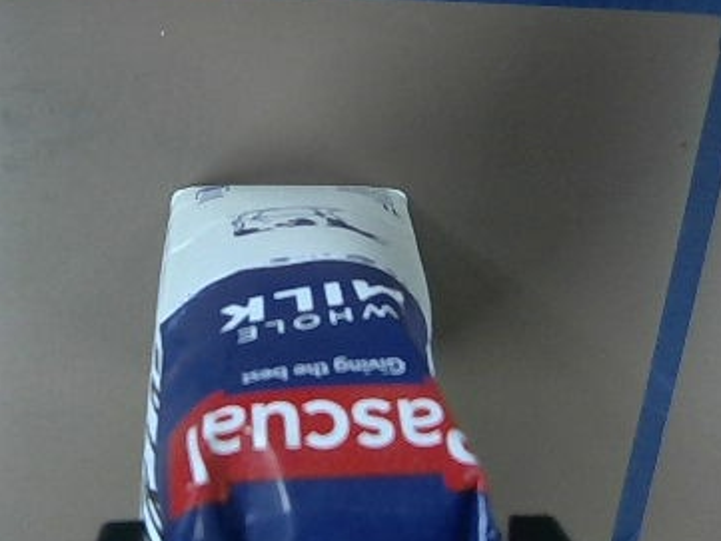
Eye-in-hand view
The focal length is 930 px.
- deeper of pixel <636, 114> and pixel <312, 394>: Pixel <636, 114>.
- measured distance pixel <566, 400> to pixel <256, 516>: 218 mm.
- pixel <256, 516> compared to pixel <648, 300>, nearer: Pixel <256, 516>.
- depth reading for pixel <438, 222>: 305 mm.
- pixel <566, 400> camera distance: 335 mm.
